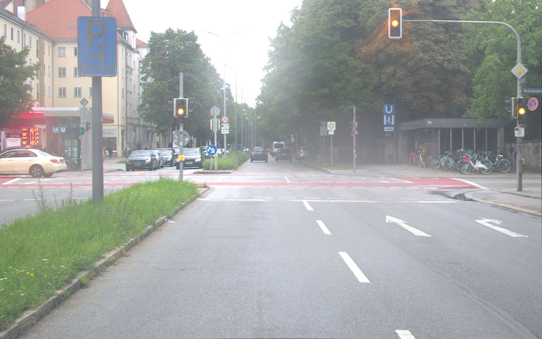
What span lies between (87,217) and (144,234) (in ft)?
3.78

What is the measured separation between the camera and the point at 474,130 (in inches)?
2344

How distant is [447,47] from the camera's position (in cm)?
7045

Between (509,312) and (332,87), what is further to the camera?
(332,87)

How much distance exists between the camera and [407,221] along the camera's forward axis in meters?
20.1

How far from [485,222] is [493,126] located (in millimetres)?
40453

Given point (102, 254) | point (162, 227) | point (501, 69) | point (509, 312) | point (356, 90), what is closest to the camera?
point (509, 312)

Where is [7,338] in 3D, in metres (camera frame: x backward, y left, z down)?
(-7.04, 1.90, 1.25)

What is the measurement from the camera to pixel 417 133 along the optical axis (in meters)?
71.5

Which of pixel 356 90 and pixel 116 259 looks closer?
pixel 116 259

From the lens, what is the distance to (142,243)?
47.1 feet

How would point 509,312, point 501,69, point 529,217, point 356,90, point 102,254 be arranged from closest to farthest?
point 509,312 < point 102,254 < point 529,217 < point 501,69 < point 356,90

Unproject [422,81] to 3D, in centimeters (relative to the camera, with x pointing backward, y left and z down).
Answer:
(-6988, -1109, -607)

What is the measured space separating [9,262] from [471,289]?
192 inches

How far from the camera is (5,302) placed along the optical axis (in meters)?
7.12

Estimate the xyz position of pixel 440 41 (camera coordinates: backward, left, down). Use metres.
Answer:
(-70.65, -12.54, -9.07)

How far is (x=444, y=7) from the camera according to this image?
7278cm

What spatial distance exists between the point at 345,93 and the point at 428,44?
275 inches

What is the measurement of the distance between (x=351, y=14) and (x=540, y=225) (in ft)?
191

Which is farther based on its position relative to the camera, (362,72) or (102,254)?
(362,72)

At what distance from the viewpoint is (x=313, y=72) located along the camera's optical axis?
237ft

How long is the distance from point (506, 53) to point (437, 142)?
1368 cm

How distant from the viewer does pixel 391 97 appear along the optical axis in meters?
73.1
